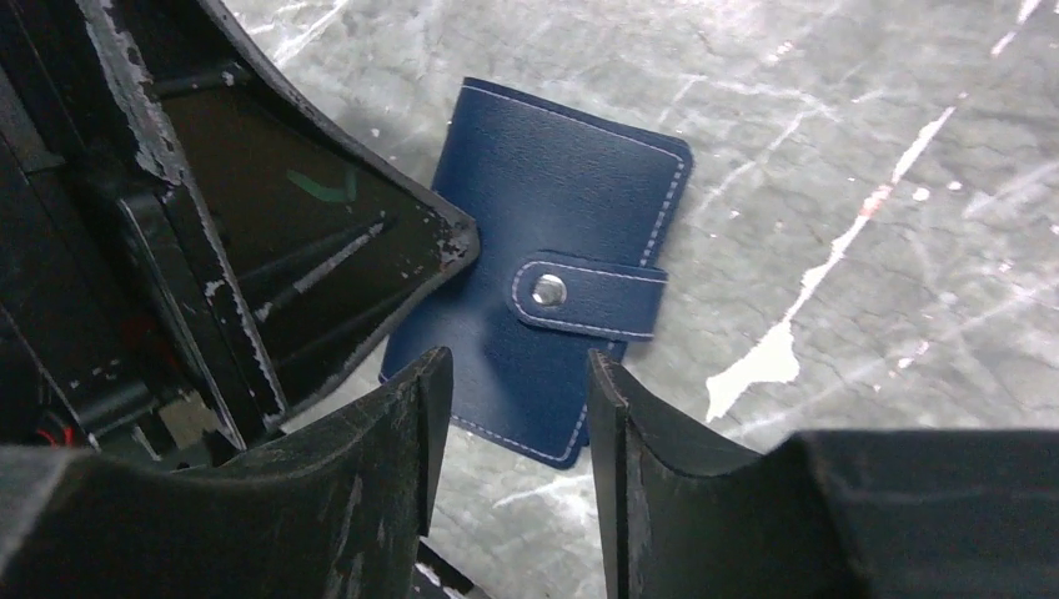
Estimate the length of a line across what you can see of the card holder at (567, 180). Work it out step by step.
Actual size ≈ 10.4 cm
Edges: (489, 439), (585, 114)
Apparent size = sqrt((585 - 489)^2 + (439 - 114)^2) = 339 px
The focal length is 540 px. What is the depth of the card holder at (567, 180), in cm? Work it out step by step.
Distance from the camera = focal length * actual size / apparent size = 540 * 10.4 / 339 = 16.6 cm
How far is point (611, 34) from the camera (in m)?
0.171
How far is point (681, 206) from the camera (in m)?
0.172
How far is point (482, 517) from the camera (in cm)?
19.7
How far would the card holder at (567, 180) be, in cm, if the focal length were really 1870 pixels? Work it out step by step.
Distance from the camera = focal length * actual size / apparent size = 1870 * 10.4 / 339 = 57.4 cm
